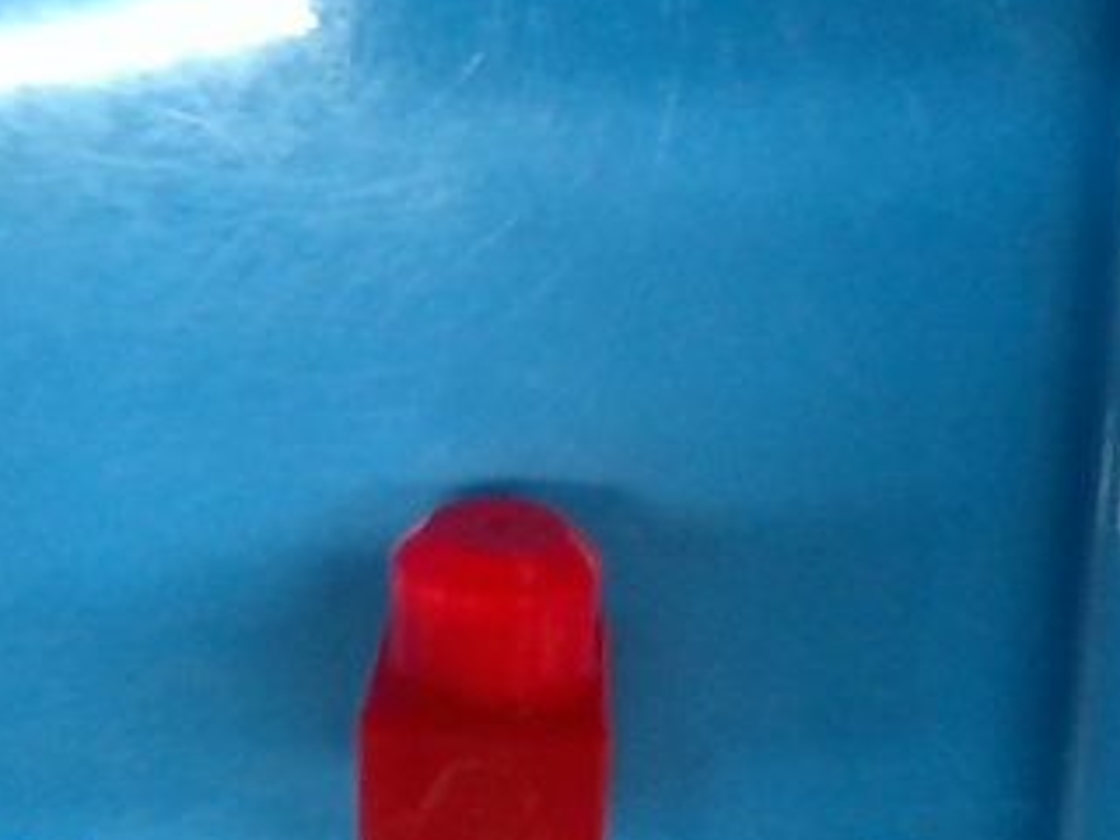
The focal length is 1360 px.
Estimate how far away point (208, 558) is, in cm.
19.1
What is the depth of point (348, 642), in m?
0.195
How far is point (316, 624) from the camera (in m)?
0.194
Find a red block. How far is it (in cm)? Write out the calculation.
Pixel: (488, 694)
Edges: (361, 729), (606, 739)
Size in pixels = √((606 − 361)² + (739 − 729)²) = 245 px
Actual size ≈ 2.9 cm
Distance = focal length × actual size / size in pixels = 1360 × 2.9 / 245 = 16.1 cm
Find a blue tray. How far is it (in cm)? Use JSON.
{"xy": [92, 110], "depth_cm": 17.0}
